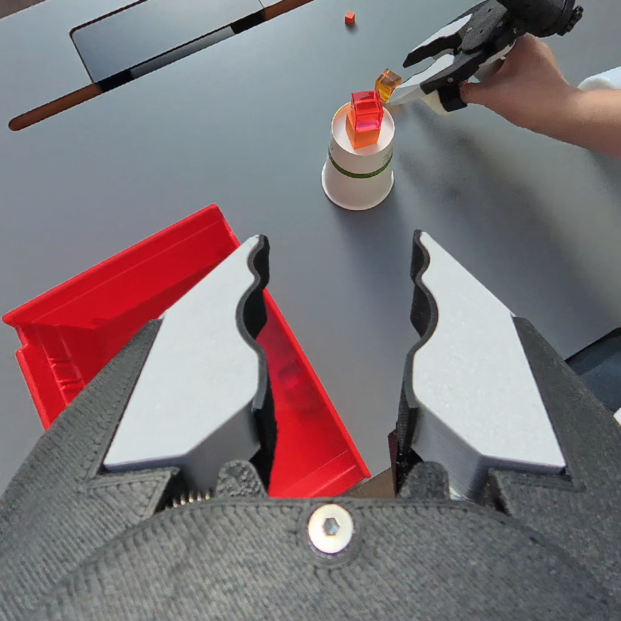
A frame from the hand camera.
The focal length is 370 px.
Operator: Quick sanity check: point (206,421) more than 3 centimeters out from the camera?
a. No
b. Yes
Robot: b. Yes
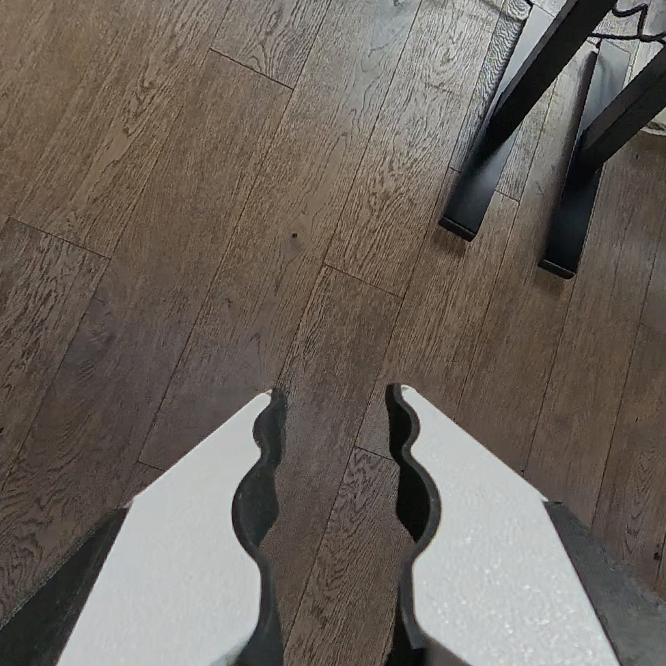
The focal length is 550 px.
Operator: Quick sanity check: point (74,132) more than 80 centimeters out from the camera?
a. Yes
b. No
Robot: a. Yes
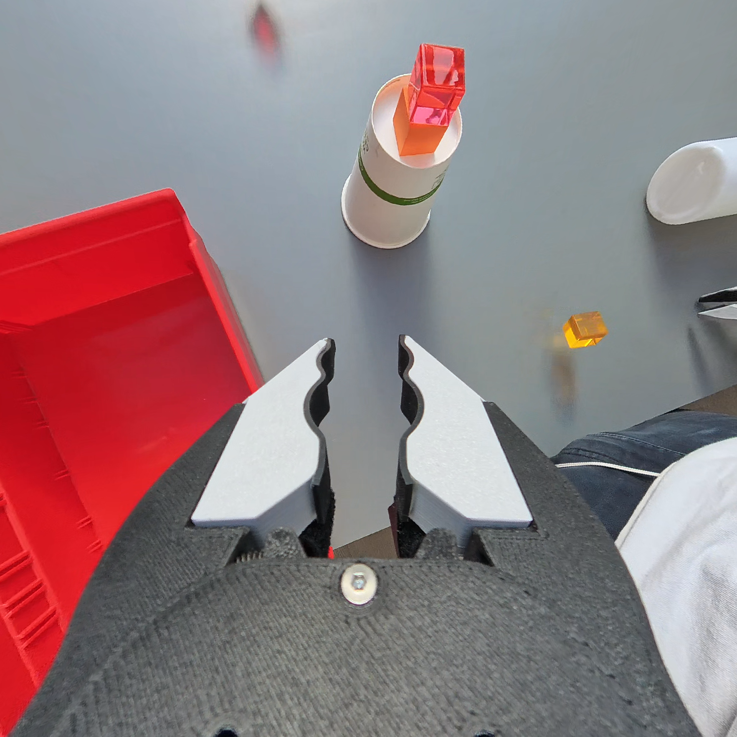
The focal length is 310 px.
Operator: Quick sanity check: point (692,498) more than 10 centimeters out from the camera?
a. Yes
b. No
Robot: a. Yes
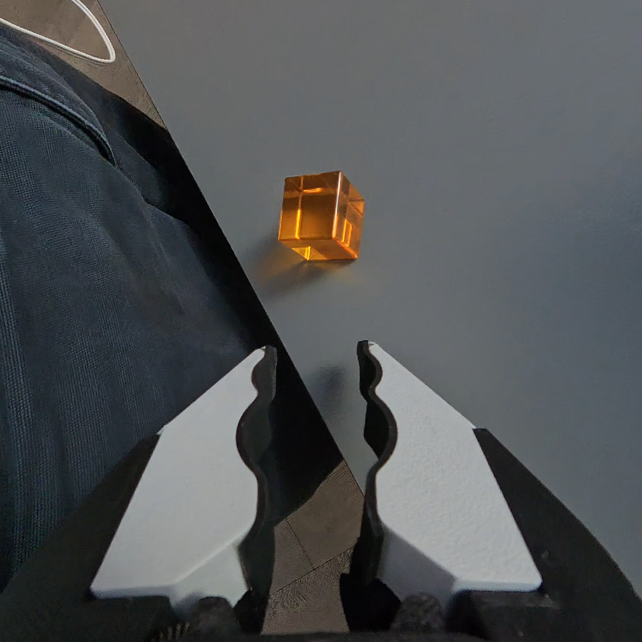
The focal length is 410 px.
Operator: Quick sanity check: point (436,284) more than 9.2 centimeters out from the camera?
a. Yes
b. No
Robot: a. Yes
